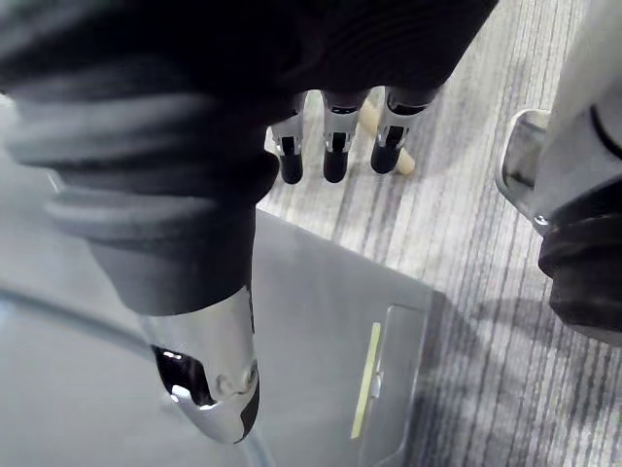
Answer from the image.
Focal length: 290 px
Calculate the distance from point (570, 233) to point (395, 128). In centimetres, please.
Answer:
Approximately 8.2 centimetres.
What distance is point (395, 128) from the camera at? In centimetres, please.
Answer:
Its depth is about 13.2 centimetres.
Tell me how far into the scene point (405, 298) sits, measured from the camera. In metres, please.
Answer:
Looks like 0.286 metres.
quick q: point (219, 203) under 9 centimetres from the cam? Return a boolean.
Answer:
True
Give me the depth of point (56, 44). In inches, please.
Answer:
Somewhere near 1.5 inches.
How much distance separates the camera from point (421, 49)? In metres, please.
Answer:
0.063 metres or so.
